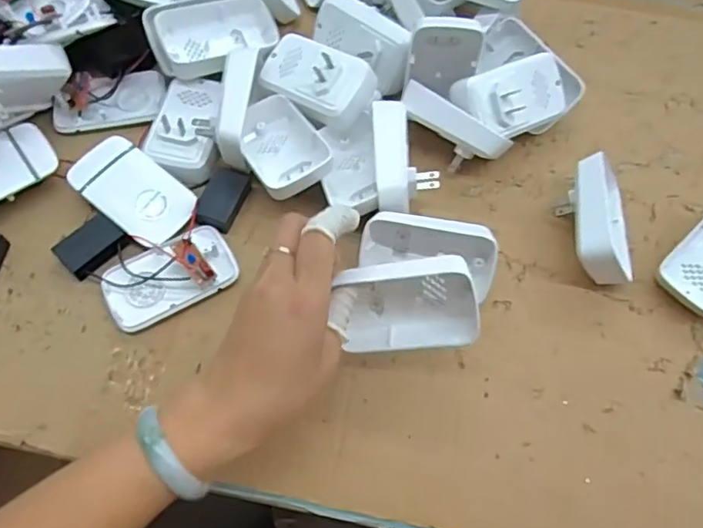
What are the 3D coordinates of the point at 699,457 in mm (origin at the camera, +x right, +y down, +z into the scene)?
(237, 132, 398)

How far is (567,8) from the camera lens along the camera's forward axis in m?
0.588

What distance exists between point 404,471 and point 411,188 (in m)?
0.206

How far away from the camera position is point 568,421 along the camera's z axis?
0.406 m

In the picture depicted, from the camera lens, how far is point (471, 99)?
1.499 feet

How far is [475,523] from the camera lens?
1.223 ft

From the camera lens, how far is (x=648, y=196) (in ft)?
1.620

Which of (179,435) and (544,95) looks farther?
(544,95)

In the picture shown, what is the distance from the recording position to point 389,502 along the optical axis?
0.382 meters

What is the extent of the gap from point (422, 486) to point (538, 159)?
0.292 m

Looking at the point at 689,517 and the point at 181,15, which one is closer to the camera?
the point at 689,517

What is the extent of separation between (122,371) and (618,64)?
1.709ft

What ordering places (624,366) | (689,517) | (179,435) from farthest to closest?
(624,366) → (689,517) → (179,435)

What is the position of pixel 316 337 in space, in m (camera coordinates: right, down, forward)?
(-0.020, 0.041, 0.326)

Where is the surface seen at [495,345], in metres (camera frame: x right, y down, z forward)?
(0.107, 0.060, 0.429)

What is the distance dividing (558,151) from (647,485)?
0.277 m

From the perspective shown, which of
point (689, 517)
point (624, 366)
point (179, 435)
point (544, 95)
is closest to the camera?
point (179, 435)

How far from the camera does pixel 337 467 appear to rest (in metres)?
0.392

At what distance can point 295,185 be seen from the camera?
0.439 meters

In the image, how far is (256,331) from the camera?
31.9cm

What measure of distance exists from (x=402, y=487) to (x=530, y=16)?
1.513 ft

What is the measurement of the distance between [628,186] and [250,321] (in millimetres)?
360

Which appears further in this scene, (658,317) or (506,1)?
(506,1)
